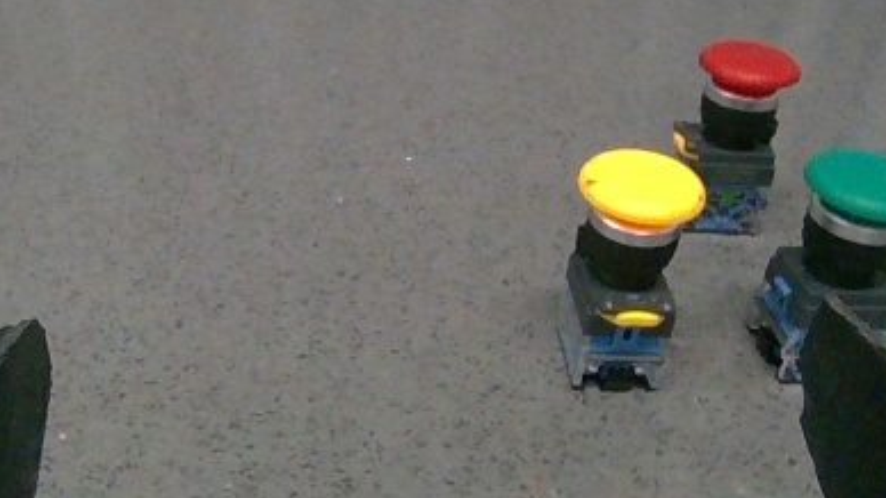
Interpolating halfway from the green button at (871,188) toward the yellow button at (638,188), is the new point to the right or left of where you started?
Left

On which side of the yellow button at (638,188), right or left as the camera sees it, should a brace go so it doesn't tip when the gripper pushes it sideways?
Right

